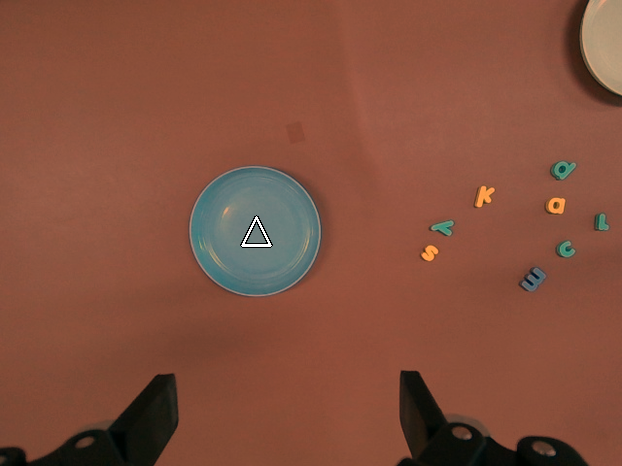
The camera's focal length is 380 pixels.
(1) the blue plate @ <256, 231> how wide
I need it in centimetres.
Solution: roughly 19.8cm
